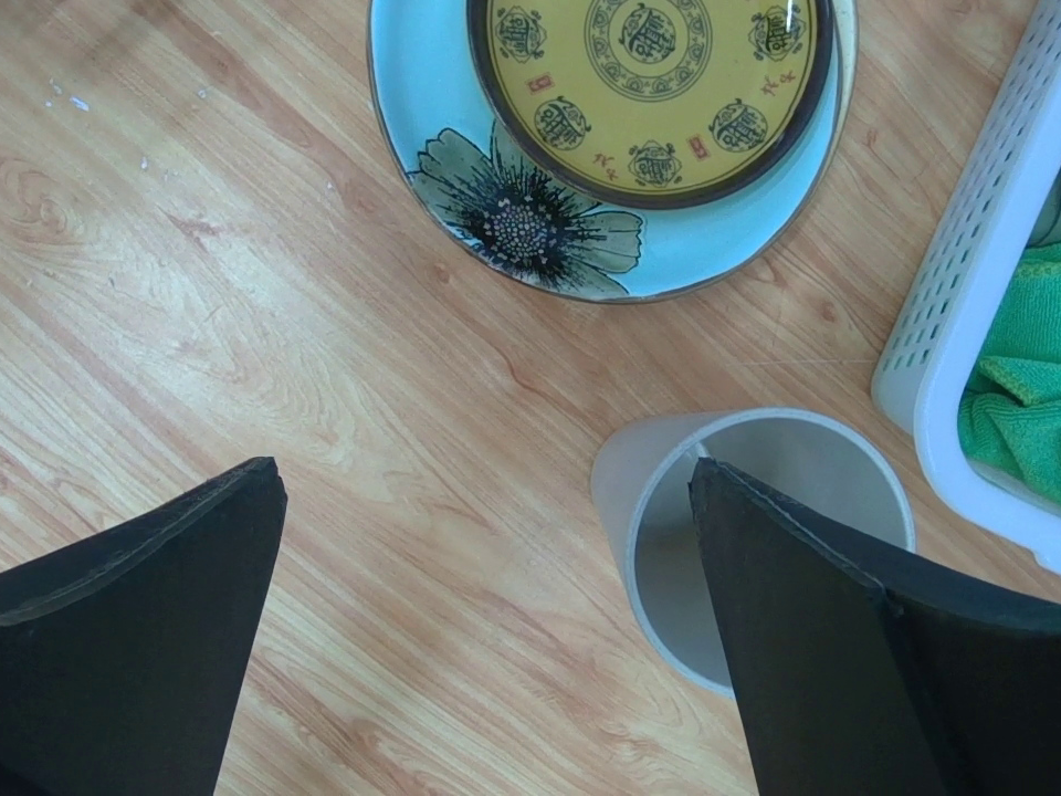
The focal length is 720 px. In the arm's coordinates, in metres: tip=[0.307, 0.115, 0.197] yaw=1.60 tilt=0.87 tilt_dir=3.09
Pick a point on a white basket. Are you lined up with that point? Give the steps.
White basket: pixel (1046, 534)
Spot straight below the gripper: (458, 428)
Error right in the image ≈ 0.193 m
Error up in the image ≈ -0.033 m
Image right, in the arm's axes = (cos(yaw), sin(yaw)) = (cos(1.60), sin(1.60)) = (-0.029, 1.000)
Image up, in the arm's axes = (-sin(yaw), cos(yaw)) = (-1.000, -0.029)
Move = error right · image right + error up · image up = 0.193 · (-0.029, 1.000) + (-0.033) · (-1.000, -0.029) = (0.027, 0.194) m
New position = tip + move = (0.307, 0.115) + (0.027, 0.194) = (0.334, 0.309) m
Distance to move = √(0.027² + 0.194²) = 0.196 m
Lined up (within 0.02 m)? 0.196 ≥ 0.02, so no
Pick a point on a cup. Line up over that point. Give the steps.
Cup: pixel (790, 446)
Spot straight below the gripper: (458, 428)
Error right in the image ≈ 0.106 m
Error up in the image ≈ -0.002 m
Image right, in the arm's axes = (cos(yaw), sin(yaw)) = (cos(1.60), sin(1.60)) = (-0.029, 1.000)
Image up, in the arm's axes = (-sin(yaw), cos(yaw)) = (-1.000, -0.029)
Move = error right · image right + error up · image up = 0.106 · (-0.029, 1.000) + (-0.002) · (-1.000, -0.029) = (-0.001, 0.106) m
New position = tip + move = (0.307, 0.115) + (-0.001, 0.106) = (0.306, 0.221) m
Distance to move = √((-0.001)² + 0.106²) = 0.106 m
Lined up before moving (within 0.02 m)? 0.106 ≥ 0.02, so no
